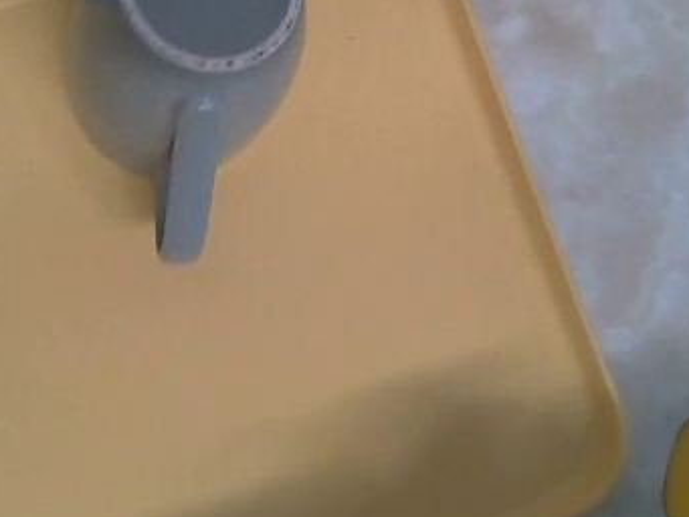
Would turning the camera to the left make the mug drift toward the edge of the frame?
No
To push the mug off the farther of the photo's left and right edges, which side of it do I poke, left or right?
Left
